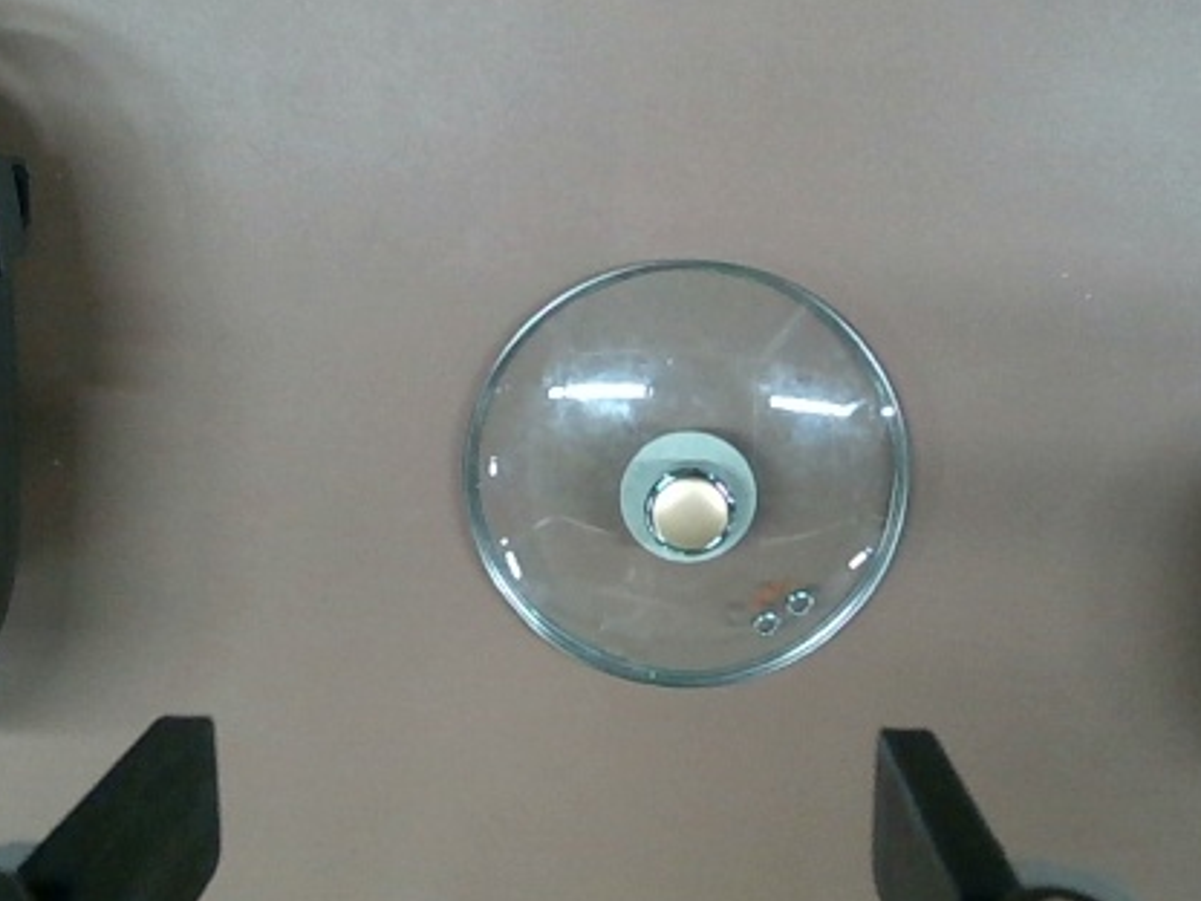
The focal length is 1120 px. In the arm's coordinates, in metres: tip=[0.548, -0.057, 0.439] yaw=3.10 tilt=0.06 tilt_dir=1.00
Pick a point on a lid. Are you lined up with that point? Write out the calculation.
Lid: pixel (688, 460)
Going straight down, the gripper lands at: (626, 362)
Offset right in the image ≈ 0.032 m
Offset up in the image ≈ -0.044 m
Image right, in the arm's axes = (cos(yaw), sin(yaw)) = (cos(3.10), sin(3.10)) = (-0.999, 0.042)
Image up, in the arm's axes = (-sin(yaw), cos(yaw)) = (-0.042, -0.999)
Move = offset right · image right + offset up · image up = 0.032 · (-0.999, 0.042) + (-0.044) · (-0.042, -0.999) = (-0.030, 0.045) m
Goal = tip + move = (0.548, -0.057) + (-0.030, 0.045) = (0.518, -0.012) m
Distance to move = √((-0.030)² + 0.045²) = 0.054 m
Lined up (within 0.02 m)? 0.054 ≥ 0.02, so no
